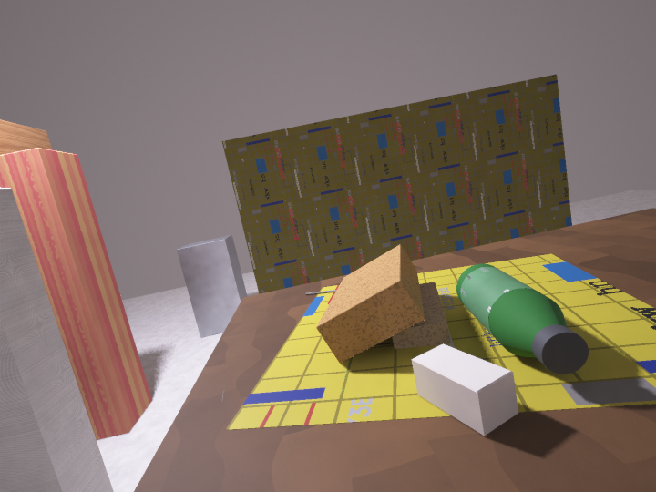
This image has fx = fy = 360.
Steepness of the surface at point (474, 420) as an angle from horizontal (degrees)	90°
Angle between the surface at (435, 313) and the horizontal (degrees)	0°
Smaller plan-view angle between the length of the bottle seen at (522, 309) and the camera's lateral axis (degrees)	87°
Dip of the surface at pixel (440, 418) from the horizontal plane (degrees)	2°
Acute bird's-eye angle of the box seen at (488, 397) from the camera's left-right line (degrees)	63°
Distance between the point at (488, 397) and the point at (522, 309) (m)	0.087 metres
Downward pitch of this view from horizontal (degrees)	9°
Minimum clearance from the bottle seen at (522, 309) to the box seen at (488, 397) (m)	0.030 metres
